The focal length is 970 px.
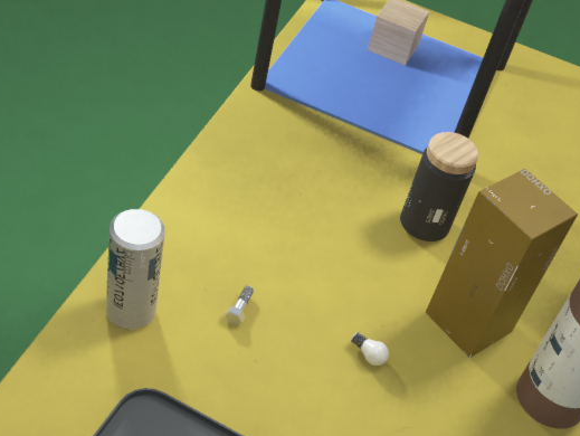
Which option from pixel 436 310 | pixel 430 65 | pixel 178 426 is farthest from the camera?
pixel 430 65

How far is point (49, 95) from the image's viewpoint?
261.4 centimetres

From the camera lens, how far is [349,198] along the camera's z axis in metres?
1.20

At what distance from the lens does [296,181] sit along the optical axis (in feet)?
3.94

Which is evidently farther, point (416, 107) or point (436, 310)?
point (416, 107)

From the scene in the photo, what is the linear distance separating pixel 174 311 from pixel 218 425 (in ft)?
0.49

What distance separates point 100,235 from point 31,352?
1.36 meters

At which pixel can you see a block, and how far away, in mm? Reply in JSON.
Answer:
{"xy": [398, 30], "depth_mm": 1362}

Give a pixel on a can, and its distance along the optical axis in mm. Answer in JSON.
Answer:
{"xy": [134, 268], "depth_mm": 932}

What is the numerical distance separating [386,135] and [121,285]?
0.47m

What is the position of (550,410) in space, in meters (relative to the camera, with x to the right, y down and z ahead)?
(0.266, 0.197, 0.996)

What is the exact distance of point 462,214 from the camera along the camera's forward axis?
1211 mm

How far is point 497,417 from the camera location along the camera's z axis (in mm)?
1011

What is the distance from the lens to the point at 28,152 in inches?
96.62

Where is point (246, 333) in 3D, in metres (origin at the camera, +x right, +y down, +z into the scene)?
(-0.046, 0.123, 1.029)

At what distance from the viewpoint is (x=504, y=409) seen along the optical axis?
1019 mm

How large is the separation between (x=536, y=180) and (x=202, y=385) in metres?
0.39

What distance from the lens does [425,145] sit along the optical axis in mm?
1281

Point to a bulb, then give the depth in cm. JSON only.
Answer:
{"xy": [371, 349], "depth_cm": 101.5}

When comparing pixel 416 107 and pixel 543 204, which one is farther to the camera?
pixel 416 107

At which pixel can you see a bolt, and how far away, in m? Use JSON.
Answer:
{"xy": [239, 306], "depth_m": 1.033}
